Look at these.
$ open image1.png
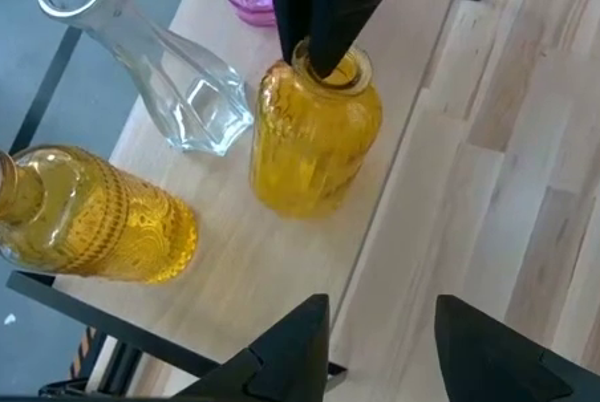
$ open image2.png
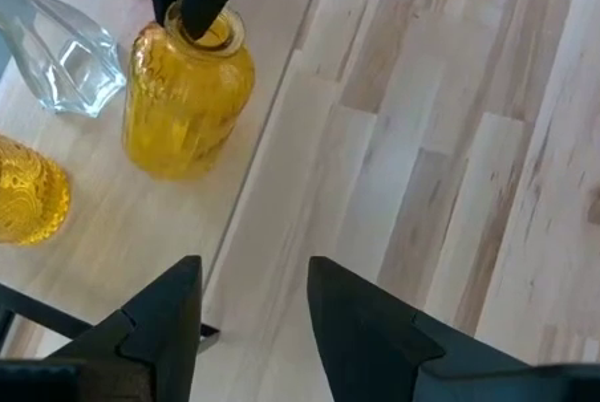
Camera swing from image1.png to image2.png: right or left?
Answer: Right
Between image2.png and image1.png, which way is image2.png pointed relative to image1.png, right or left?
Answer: Right
